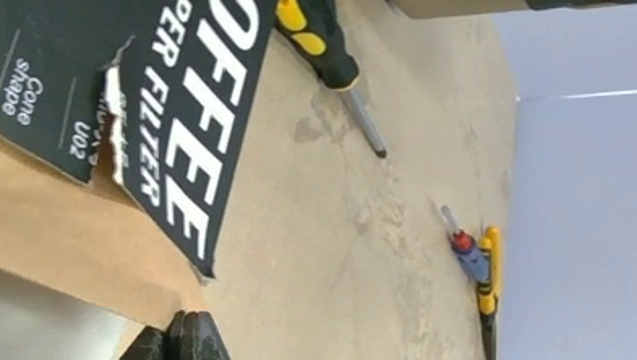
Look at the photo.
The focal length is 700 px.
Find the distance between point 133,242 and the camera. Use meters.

0.156 m

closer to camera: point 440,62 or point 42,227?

point 42,227

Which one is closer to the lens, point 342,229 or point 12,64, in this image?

point 12,64

